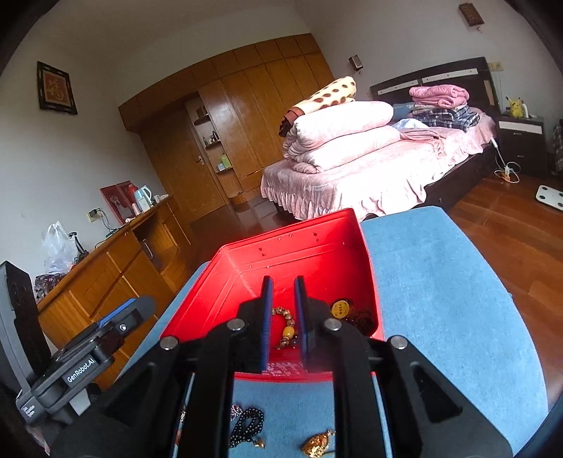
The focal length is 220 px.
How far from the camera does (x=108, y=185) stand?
174.5 centimetres

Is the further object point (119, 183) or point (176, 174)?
point (176, 174)

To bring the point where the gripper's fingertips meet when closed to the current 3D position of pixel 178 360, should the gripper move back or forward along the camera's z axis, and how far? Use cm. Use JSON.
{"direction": "back", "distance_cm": 7.0}

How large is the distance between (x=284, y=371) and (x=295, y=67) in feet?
13.070

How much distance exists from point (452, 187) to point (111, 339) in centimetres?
150.8

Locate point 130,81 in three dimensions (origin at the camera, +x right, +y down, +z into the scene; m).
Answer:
(-2.506, -2.483, 2.259)

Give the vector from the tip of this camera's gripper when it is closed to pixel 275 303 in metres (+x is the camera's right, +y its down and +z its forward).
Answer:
(-0.011, 0.067, 0.175)

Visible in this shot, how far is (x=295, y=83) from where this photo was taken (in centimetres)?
299.5

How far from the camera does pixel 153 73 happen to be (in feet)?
7.692

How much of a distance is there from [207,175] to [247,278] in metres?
3.621

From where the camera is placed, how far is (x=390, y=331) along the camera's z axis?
0.613ft

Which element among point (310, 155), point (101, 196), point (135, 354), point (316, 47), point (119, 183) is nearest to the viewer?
point (135, 354)

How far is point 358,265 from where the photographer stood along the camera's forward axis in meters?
0.301

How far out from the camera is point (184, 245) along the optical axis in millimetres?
2078

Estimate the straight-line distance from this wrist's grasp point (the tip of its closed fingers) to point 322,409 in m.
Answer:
0.127

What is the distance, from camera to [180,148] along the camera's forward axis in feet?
10.929

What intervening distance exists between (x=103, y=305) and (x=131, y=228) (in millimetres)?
654

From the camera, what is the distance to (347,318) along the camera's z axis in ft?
0.721

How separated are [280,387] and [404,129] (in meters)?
1.538

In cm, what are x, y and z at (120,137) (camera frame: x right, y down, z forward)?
(-236.3, -137.7, 230.2)

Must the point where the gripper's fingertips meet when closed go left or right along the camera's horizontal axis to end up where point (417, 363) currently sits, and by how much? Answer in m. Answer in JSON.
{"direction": "right", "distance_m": 0.044}

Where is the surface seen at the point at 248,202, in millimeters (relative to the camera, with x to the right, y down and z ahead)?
(-537, -465, 3417)

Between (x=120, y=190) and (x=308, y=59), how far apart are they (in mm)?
3525

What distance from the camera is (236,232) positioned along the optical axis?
2.427 m

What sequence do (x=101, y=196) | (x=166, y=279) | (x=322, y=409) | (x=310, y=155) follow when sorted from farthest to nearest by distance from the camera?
(x=101, y=196) → (x=166, y=279) → (x=310, y=155) → (x=322, y=409)

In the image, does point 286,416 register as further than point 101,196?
No

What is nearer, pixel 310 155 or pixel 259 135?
pixel 310 155
